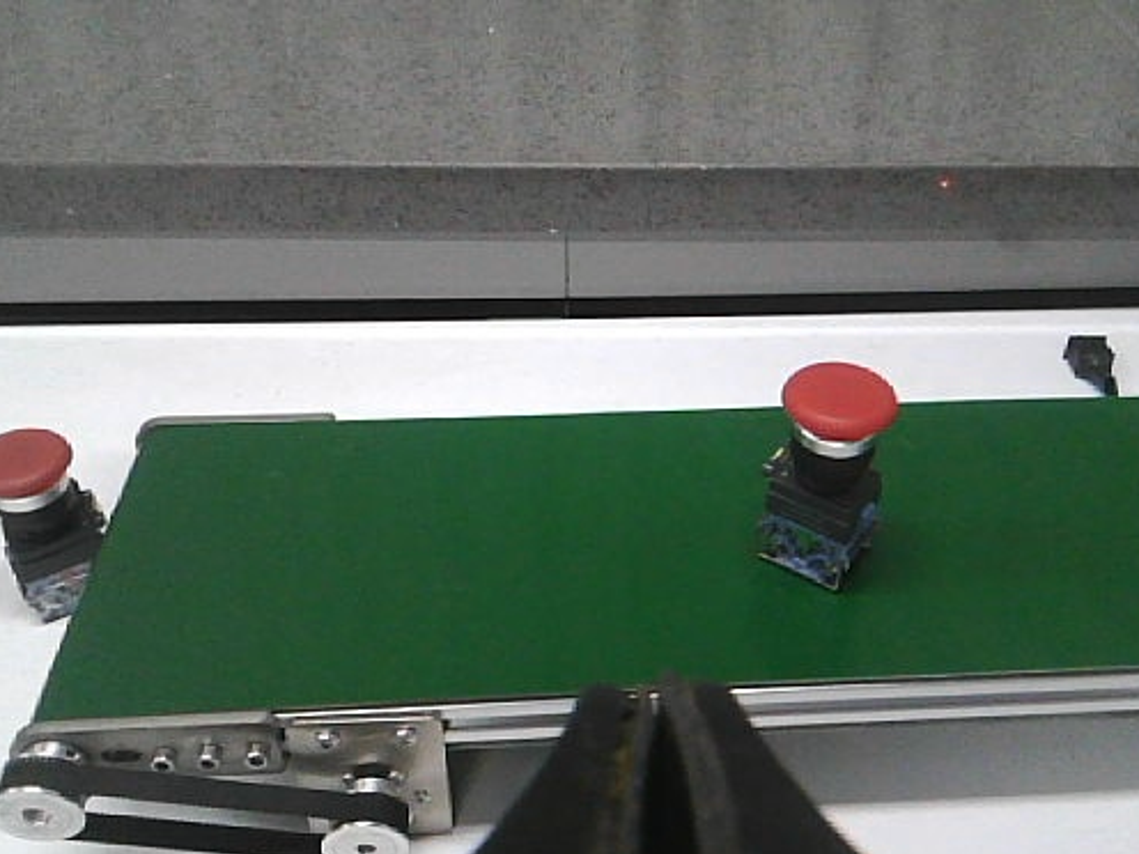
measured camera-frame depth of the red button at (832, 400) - 369 mm
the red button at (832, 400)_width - 37 mm
